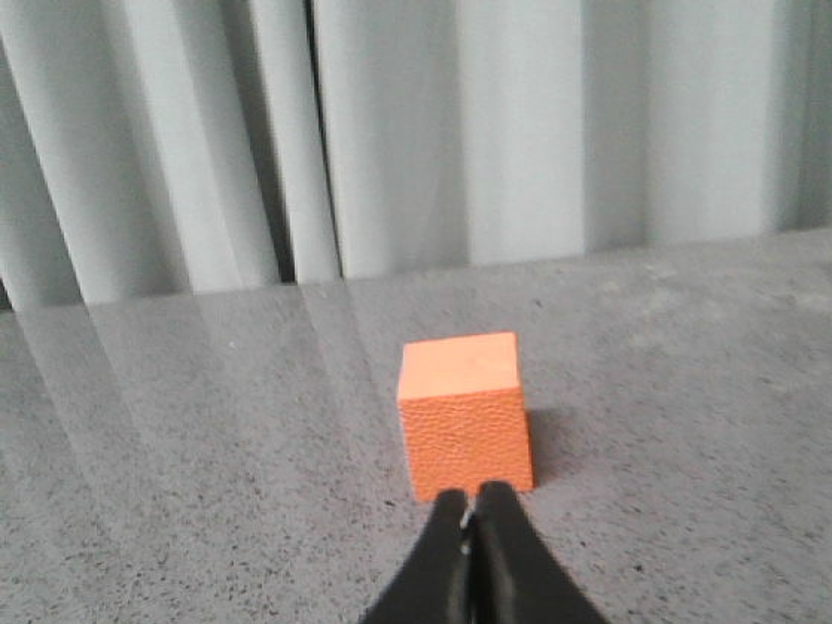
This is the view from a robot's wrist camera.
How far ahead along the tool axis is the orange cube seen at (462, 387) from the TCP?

~0.211 m.

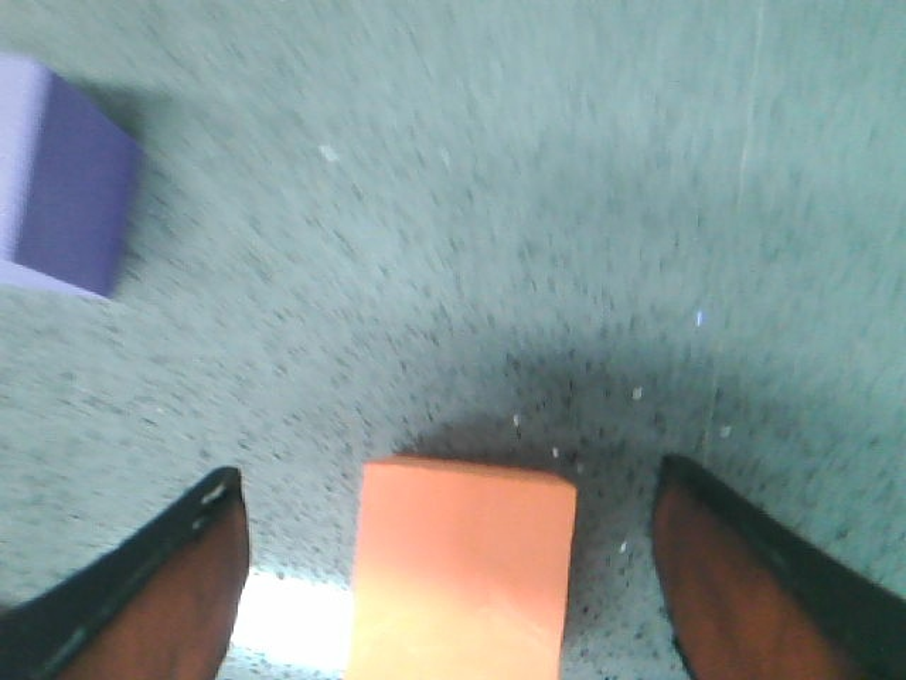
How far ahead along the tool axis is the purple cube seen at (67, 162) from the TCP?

~0.123 m.

